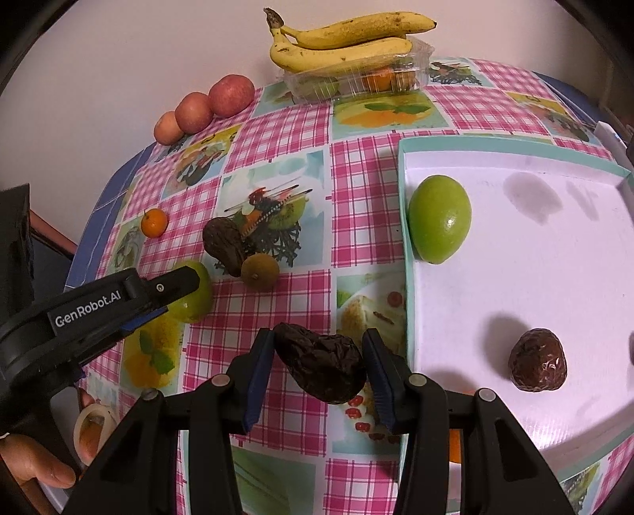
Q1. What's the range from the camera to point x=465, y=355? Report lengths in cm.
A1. 11.1 centimetres

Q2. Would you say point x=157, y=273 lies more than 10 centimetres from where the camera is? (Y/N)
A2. Y

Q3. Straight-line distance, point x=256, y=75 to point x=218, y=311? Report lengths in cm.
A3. 41.2 centimetres

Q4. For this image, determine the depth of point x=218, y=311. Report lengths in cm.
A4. 17.9 centimetres

